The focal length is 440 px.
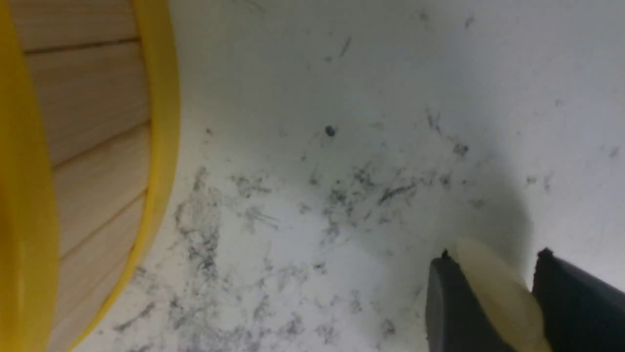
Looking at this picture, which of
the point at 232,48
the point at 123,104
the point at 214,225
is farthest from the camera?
the point at 214,225

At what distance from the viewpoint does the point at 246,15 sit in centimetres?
11.1

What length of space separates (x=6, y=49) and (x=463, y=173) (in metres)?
0.103

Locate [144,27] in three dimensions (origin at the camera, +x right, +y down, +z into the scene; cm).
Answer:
(-4.0, -3.5, 9.9)

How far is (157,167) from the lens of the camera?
113 mm

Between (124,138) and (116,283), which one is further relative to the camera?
(116,283)

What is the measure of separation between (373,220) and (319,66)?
1.82 inches

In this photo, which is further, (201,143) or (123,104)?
(201,143)

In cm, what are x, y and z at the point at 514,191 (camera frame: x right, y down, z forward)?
(5.3, 0.2, 12.2)

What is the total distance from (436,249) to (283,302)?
51 millimetres

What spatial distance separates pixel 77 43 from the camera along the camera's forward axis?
7.8 centimetres

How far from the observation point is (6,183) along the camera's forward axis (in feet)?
0.211

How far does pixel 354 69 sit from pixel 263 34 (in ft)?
0.081

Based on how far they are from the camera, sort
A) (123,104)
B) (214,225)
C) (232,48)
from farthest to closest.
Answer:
(214,225), (232,48), (123,104)

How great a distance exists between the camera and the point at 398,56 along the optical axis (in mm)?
111

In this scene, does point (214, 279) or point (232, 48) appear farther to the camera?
point (214, 279)

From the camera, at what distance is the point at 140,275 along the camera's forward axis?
143mm

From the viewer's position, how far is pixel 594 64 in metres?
0.108

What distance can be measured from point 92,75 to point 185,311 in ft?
0.294

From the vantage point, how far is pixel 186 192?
131mm

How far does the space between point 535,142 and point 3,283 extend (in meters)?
0.119

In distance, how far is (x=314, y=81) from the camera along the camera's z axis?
4.54 inches

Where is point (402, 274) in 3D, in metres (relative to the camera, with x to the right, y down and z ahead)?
(0.024, 0.027, 0.135)
